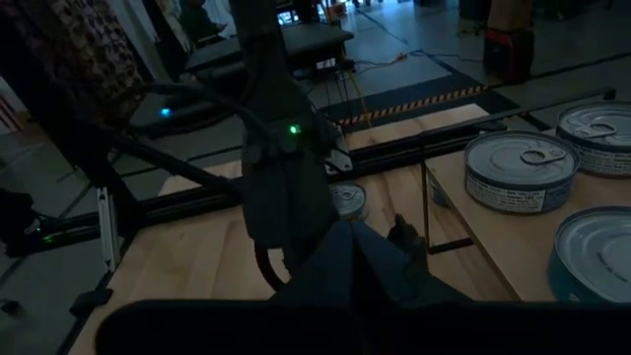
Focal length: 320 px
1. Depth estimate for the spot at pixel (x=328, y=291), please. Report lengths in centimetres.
Approximately 6.0 cm
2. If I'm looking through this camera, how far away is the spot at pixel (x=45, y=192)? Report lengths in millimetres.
Approximately 2855 mm
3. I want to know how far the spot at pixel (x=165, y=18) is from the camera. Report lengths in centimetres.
Approximately 297.3 cm
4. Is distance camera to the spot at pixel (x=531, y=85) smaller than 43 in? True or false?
False
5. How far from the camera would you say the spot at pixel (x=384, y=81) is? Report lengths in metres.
Approximately 3.075 m
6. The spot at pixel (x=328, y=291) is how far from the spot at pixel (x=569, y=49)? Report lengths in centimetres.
Approximately 359.5 cm
